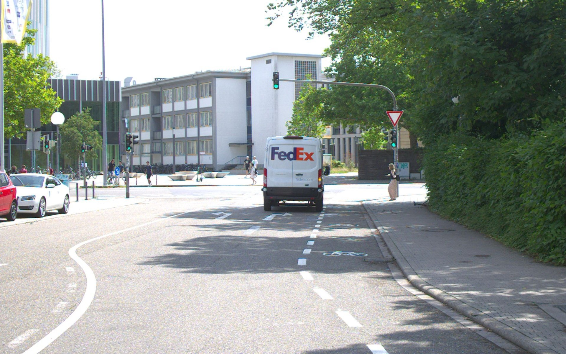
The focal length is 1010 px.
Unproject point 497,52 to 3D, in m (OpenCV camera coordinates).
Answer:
(4.34, -2.40, 20.28)

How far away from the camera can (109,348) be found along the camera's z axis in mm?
8376

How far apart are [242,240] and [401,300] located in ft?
30.5

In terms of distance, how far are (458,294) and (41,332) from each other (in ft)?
16.2

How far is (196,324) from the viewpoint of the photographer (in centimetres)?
961

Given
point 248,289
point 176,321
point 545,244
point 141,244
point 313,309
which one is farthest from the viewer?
point 141,244

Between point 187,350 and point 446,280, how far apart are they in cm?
549

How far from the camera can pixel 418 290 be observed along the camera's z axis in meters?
12.5

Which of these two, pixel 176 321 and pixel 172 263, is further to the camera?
pixel 172 263

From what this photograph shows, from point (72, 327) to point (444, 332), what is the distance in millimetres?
3461

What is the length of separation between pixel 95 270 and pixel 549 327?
24.5 feet

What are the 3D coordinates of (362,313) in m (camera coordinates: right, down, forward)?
(0.85, 1.45, 10.54)

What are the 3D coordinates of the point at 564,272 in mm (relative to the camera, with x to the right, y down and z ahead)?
(3826, 1329, 13635)

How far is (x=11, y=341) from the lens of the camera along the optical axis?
8692 mm

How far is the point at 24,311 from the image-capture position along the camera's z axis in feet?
34.5

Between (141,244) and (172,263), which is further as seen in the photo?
(141,244)

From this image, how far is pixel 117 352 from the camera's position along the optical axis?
8.22 metres

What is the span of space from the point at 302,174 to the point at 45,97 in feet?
65.9

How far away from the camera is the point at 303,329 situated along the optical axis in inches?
377

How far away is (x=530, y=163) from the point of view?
1780 cm

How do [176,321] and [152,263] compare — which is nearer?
[176,321]

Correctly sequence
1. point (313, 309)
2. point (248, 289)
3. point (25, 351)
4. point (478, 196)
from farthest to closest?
point (478, 196)
point (248, 289)
point (313, 309)
point (25, 351)

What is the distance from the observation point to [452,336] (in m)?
9.12
